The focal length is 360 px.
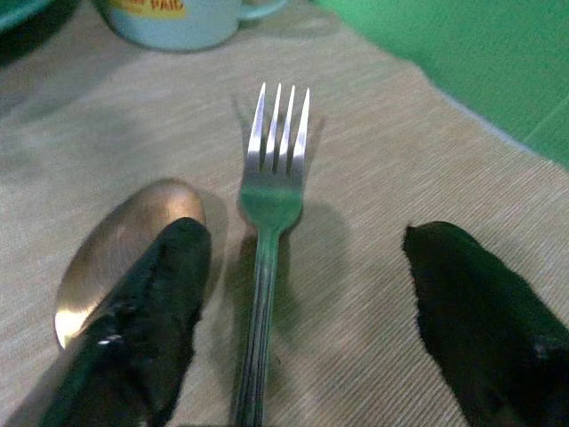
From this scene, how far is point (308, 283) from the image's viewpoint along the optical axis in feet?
0.44

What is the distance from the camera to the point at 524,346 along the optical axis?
0.06 metres

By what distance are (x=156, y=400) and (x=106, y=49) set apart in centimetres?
19.4

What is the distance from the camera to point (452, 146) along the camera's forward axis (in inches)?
7.56

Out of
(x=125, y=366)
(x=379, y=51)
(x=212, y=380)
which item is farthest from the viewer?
(x=379, y=51)

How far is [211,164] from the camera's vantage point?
0.523ft

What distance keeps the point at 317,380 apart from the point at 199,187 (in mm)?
87

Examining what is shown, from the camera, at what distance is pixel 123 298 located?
67 mm

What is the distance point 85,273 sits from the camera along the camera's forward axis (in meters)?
0.12

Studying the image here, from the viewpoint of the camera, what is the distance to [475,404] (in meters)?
0.07

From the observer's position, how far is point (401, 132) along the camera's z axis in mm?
191

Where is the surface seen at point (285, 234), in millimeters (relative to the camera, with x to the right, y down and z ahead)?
(0, 10, 146)

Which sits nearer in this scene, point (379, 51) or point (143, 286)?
point (143, 286)

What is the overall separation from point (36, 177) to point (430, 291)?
0.479 ft

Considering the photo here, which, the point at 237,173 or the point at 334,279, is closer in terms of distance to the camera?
the point at 334,279

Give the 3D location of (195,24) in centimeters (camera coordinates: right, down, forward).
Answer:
(-4.7, -9.7, 18.9)

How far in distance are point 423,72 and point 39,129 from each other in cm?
21.4

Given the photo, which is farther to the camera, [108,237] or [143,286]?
[108,237]

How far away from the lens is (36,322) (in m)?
0.11

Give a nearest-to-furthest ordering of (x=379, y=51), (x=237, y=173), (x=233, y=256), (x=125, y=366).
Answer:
(x=125, y=366)
(x=233, y=256)
(x=237, y=173)
(x=379, y=51)

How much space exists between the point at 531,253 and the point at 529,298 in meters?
0.11

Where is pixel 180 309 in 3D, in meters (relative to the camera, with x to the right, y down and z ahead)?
(-0.022, 0.021, 0.076)
